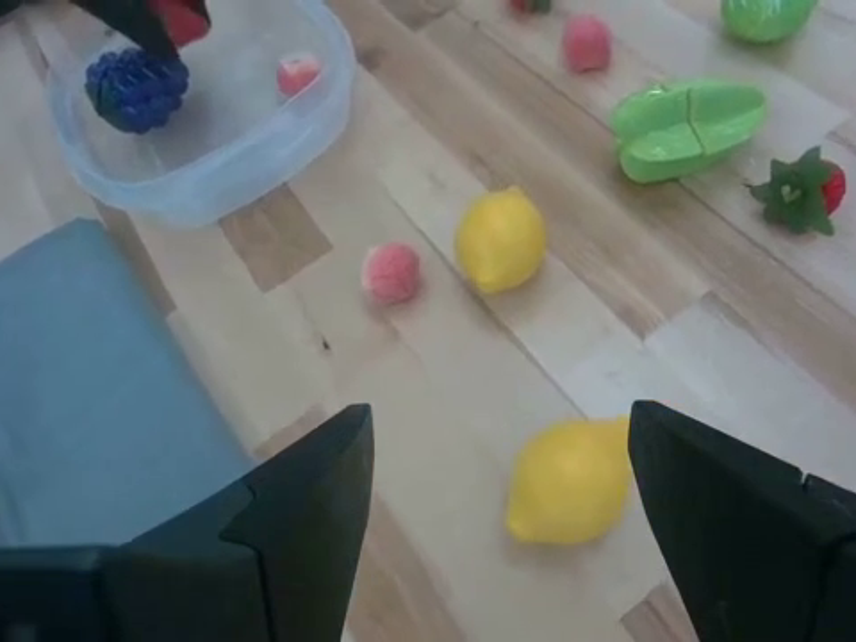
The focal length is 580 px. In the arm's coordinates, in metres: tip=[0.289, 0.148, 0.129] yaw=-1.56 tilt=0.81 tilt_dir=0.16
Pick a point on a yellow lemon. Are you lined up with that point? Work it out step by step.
Yellow lemon: pixel (569, 480)
Going straight down, the gripper lands at: (525, 508)
Gap right in the image ~ 0.016 m
Gap up in the image ~ 0.009 m
Image right, in the arm's axes = (cos(yaw), sin(yaw)) = (cos(-1.56), sin(-1.56)) = (0.011, -1.000)
Image up, in the arm's axes = (-sin(yaw), cos(yaw)) = (1.000, 0.011)
Move = gap right * image right + gap up * image up = 0.016 * (0.011, -1.000) + 0.009 * (1.000, 0.011) = (0.009, -0.016) m
Goal = tip + move = (0.289, 0.148) + (0.009, -0.016) = (0.298, 0.132) m
Distance to move = sqrt(0.009**2 + (-0.016)**2) = 0.018 m
Lined up (within 0.02 m)? 0.018 < 0.02, so yes
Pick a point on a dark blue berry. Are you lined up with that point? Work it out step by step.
Dark blue berry: pixel (138, 88)
Going straight down, the gripper lands at: (525, 508)
Gap right in the image ~ -0.220 m
Gap up in the image ~ 0.246 m
Image right, in the arm's axes = (cos(yaw), sin(yaw)) = (cos(-1.56), sin(-1.56)) = (0.011, -1.000)
Image up, in the arm's axes = (-sin(yaw), cos(yaw)) = (1.000, 0.011)
Move = gap right * image right + gap up * image up = -0.220 * (0.011, -1.000) + 0.246 * (1.000, 0.011) = (0.244, 0.223) m
Goal = tip + move = (0.289, 0.148) + (0.244, 0.223) = (0.533, 0.371) m
Distance to move = sqrt(0.244**2 + 0.223**2) = 0.331 m
Lined up (within 0.02 m)? 0.331 >= 0.02, so no
